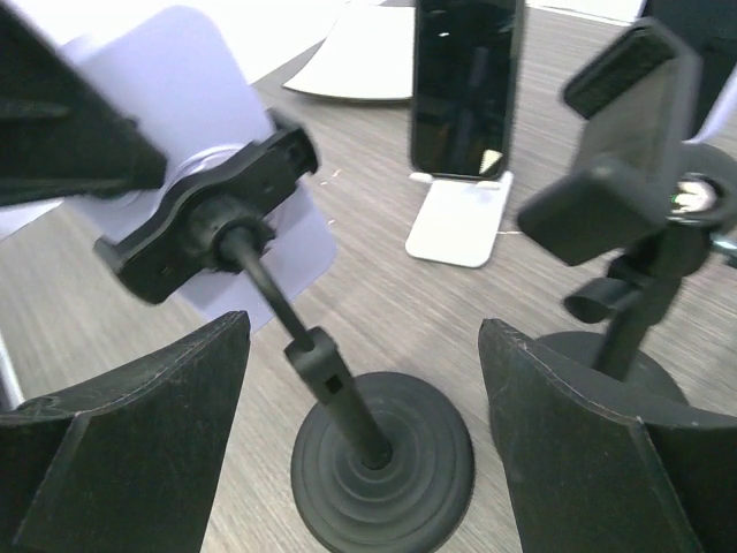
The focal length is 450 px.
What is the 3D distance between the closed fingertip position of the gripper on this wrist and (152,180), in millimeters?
87

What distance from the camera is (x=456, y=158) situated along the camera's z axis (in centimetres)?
33.1

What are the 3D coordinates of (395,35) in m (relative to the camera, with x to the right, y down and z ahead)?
(0.032, -0.305, 0.567)

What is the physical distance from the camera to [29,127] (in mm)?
118

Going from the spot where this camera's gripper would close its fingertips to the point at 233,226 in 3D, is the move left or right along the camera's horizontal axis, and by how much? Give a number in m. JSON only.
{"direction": "left", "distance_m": 0.045}

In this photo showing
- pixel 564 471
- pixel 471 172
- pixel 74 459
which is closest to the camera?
pixel 74 459

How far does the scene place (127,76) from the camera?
139 mm

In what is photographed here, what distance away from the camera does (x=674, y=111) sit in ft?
0.395

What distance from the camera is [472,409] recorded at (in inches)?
11.26

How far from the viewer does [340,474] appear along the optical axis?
0.274m

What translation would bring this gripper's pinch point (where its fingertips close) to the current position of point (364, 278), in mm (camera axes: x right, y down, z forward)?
(-2, -16, 217)

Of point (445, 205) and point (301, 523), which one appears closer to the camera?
point (301, 523)

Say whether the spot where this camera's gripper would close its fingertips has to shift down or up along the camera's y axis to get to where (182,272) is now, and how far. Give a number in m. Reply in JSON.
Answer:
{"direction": "up", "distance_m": 0.019}

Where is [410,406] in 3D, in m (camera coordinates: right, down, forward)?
(0.025, 0.081, 0.279)

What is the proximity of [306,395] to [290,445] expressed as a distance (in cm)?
3.5

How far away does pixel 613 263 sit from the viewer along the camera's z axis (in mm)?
155

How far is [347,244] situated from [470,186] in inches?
4.69

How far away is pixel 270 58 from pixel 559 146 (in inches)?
18.30

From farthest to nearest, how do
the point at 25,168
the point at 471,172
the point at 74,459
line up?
the point at 471,172 > the point at 25,168 > the point at 74,459

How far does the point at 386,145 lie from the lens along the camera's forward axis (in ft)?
1.521

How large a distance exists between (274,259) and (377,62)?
1.332 feet

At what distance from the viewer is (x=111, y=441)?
7.2 centimetres

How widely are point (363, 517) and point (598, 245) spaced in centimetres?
21.3

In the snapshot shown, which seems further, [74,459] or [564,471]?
[564,471]

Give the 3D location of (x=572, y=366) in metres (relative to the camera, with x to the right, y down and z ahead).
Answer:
(0.045, 0.020, 0.099)

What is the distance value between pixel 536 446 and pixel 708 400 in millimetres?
230

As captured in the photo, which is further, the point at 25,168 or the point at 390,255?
the point at 390,255
